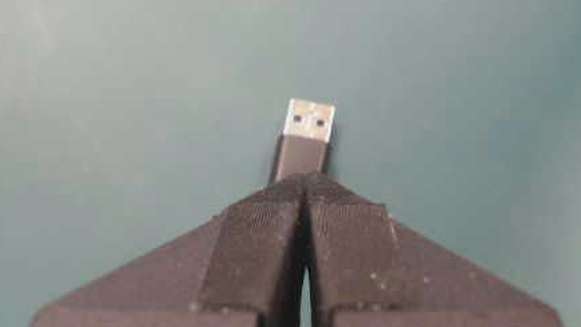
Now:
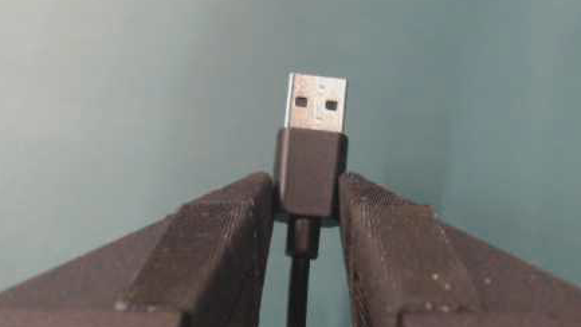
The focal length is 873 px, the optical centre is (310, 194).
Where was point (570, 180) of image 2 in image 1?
out of view
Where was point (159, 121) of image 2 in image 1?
[354, 97]
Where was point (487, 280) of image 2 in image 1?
on the gripper
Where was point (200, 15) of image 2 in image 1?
[411, 27]
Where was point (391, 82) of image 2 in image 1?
[562, 133]
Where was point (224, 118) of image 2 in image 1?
[412, 113]
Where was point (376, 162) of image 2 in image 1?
[534, 192]
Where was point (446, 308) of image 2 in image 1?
on the gripper
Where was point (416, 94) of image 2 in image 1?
out of view
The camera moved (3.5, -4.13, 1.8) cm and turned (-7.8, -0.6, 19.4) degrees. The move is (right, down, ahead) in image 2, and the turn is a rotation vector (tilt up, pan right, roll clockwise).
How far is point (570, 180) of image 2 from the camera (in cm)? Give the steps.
Same point in image 1: out of view, so can't triangulate
Depth ≈ 19.1 cm
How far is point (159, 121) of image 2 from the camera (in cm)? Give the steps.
Same point in image 1: (354, 97)
Lens distortion: small
With the camera's turn undone = (354, 97) rotated by (7.8, 0.6, -19.4) degrees = (308, -35)
Shift in y = -35 − 121 = -156 px
Pixels from centre = -35 − 194 = -229 px
Depth = (focal length × move down − pixels from centre × move ahead) / shift = (873 × (-4.13) − (-229) × 1.8) / (-156) = (-3605.49 − (-412.2)) / (-156) = -3193.29 / (-156) = 20.5 cm
